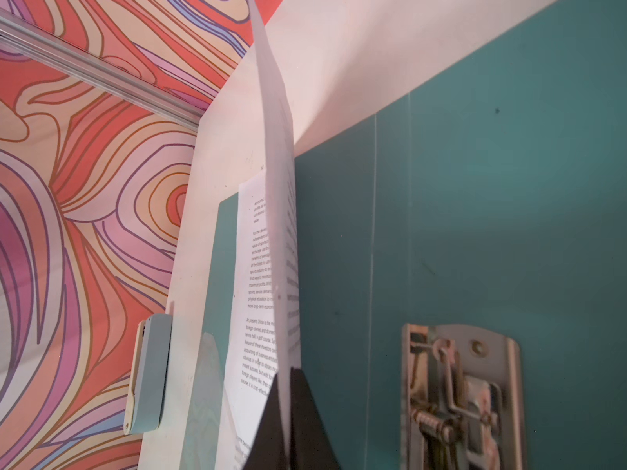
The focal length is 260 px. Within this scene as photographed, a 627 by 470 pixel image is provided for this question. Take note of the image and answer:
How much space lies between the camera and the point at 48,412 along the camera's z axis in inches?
15.07

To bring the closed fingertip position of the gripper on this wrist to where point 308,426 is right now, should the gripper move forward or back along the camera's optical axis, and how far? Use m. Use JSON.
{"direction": "back", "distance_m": 0.026}

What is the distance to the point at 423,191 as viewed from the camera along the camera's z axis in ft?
0.41

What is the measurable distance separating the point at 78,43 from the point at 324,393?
636 mm

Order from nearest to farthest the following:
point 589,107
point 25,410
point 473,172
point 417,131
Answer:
point 589,107 → point 473,172 → point 417,131 → point 25,410

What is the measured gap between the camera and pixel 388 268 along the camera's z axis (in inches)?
5.15

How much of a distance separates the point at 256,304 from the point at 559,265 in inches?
7.22

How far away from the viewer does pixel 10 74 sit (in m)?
0.38

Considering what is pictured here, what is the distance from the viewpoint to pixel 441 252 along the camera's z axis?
114mm

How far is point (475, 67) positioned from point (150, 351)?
0.46 m

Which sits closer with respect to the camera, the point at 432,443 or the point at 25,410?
the point at 432,443

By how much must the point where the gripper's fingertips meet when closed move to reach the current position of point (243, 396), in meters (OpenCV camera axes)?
(-0.045, 0.070, 0.111)

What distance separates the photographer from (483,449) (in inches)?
3.56

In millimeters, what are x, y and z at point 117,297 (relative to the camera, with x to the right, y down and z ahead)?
(-369, 110, 458)

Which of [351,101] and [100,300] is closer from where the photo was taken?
[351,101]

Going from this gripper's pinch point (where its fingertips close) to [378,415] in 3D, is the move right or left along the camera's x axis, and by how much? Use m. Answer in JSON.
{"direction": "right", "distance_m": 0.040}

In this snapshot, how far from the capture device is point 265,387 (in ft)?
0.61

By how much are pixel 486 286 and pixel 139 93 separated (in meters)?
0.63

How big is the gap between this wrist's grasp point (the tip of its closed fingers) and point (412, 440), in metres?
0.05

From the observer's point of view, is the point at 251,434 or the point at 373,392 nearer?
the point at 373,392

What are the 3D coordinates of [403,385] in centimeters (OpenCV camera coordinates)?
(3.6, 5.9, 11.4)

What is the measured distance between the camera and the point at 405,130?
14.0 centimetres

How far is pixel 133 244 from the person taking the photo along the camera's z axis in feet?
1.58

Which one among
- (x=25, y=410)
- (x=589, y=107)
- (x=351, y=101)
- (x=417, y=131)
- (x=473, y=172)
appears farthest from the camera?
(x=25, y=410)

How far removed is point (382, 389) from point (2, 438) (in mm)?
592

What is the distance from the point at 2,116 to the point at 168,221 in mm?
294

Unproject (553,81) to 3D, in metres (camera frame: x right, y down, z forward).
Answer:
(0.080, -0.049, 0.099)
